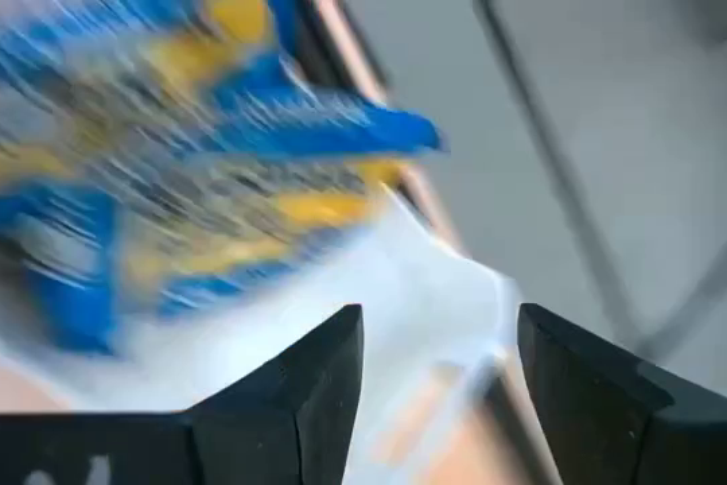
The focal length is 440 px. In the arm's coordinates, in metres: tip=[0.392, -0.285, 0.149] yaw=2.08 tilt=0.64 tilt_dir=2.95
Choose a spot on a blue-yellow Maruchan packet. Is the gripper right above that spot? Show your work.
Blue-yellow Maruchan packet: at (190, 216)
Spot straight below the gripper: (314, 305)
Error right in the image ≈ -0.062 m
Error up in the image ≈ 0.037 m
Image right, in the arm's axes = (cos(yaw), sin(yaw)) = (cos(2.08), sin(2.08)) = (-0.487, 0.873)
Image up, in the arm's axes = (-sin(yaw), cos(yaw)) = (-0.873, -0.487)
Move = error right * image right + error up * image up = -0.062 * (-0.487, 0.873) + 0.037 * (-0.873, -0.487) = (-0.002, -0.072) m
Goal = tip + move = (0.392, -0.285) + (-0.002, -0.072) = (0.390, -0.357) m
Distance to move = sqrt((-0.002)^2 + (-0.072)^2) = 0.072 m
Lined up (within 0.02 m)? 0.072 >= 0.02, so no
